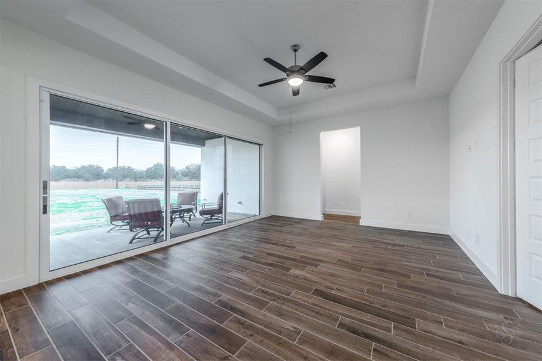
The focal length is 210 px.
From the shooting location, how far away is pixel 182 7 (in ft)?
7.89

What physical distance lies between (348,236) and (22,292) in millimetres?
4749

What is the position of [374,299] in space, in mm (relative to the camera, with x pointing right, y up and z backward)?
(1026, -1184, -2033)

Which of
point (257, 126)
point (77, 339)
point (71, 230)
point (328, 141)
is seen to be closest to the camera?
point (77, 339)

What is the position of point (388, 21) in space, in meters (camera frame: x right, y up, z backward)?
(1.50, 2.04, -2.63)

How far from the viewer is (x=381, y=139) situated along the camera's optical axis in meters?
5.05

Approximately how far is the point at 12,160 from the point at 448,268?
536 centimetres

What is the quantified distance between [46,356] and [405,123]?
627cm

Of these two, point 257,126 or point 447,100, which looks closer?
point 447,100

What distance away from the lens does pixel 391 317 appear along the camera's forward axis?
1.77 metres

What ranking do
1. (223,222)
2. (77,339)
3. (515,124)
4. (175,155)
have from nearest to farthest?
(77,339) < (515,124) < (175,155) < (223,222)

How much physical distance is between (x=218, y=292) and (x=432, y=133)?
5.16 meters

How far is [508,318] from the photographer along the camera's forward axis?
5.70 ft

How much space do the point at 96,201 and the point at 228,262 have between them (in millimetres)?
2082

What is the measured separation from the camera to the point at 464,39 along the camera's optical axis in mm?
2576

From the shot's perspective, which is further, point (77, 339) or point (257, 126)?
point (257, 126)

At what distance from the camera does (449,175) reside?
4297 mm

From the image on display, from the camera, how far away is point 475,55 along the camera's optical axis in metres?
2.81

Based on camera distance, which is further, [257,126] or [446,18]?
[257,126]

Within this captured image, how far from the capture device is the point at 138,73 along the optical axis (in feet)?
10.8

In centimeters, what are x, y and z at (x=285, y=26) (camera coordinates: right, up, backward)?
(19, 204, -271)

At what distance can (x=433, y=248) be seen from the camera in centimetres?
346

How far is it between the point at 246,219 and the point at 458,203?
15.0 ft
